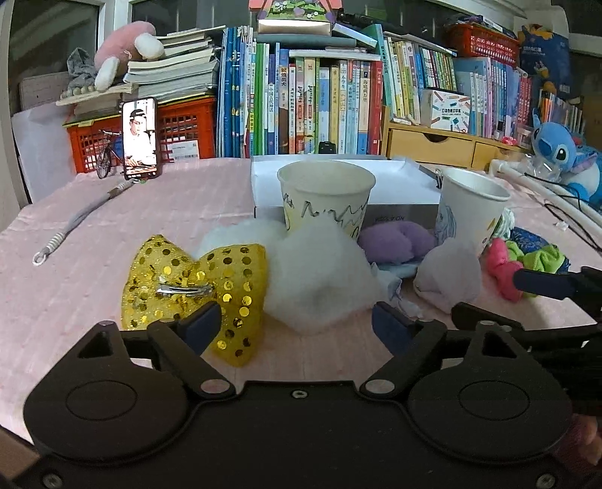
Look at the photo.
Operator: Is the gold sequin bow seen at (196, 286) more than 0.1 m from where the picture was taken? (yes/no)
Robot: Yes.
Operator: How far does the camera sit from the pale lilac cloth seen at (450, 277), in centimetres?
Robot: 18.8
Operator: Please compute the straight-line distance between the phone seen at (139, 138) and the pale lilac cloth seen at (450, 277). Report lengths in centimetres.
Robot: 54.7
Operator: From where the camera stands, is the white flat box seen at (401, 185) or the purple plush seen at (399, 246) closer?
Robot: purple plush
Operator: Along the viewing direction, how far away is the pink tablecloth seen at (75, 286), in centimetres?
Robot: 21.0
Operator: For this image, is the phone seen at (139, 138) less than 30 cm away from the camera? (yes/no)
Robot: No.
